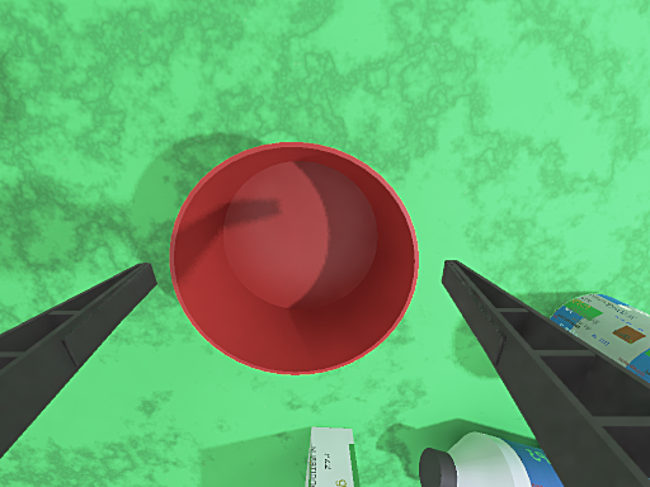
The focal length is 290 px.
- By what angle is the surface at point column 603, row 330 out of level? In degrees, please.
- 90 deg
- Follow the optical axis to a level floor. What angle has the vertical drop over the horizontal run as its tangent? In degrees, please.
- 74 deg
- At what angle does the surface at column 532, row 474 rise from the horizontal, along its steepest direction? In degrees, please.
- 71 deg
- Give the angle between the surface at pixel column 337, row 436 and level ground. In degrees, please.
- 90 deg
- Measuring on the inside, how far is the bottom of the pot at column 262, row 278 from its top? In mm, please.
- 56 mm
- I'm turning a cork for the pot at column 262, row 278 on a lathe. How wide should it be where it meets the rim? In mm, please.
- 116 mm
